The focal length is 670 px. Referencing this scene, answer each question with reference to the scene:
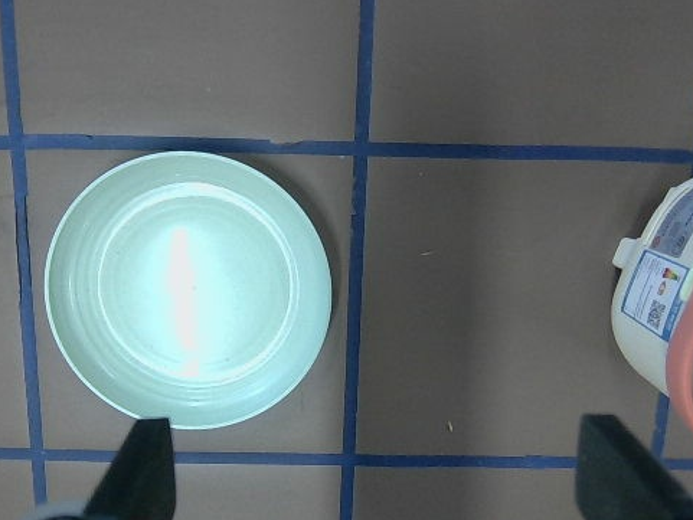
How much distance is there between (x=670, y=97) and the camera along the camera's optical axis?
1.583 feet

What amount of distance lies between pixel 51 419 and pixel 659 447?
18.12 inches

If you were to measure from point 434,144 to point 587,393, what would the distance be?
0.219m

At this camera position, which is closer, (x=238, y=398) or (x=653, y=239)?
(x=653, y=239)

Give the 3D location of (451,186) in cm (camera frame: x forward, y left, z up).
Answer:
(48.3, -7.5, 5.3)

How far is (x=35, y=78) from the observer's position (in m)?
0.459

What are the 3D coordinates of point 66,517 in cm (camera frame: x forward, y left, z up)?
(10.5, 4.5, -4.2)

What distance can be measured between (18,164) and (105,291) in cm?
10.9

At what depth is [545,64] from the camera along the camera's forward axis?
47.5cm

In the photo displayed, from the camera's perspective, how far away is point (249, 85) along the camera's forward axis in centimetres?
46.7

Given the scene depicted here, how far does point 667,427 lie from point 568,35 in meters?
0.299

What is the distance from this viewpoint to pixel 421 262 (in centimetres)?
48.8

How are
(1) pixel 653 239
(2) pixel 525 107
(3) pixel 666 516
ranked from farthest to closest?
(2) pixel 525 107 → (1) pixel 653 239 → (3) pixel 666 516

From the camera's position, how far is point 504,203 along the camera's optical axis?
1.594 feet

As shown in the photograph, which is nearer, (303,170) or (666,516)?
(666,516)

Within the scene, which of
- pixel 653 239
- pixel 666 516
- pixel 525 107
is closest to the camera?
pixel 666 516

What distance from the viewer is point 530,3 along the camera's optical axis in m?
0.470

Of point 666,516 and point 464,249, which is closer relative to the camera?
point 666,516

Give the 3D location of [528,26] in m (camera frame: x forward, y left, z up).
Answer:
(0.472, -0.126, 0.163)

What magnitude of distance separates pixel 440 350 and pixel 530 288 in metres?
0.080

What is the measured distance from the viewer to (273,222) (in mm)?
474

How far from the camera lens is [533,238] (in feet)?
1.608

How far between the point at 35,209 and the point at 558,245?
1.242 ft
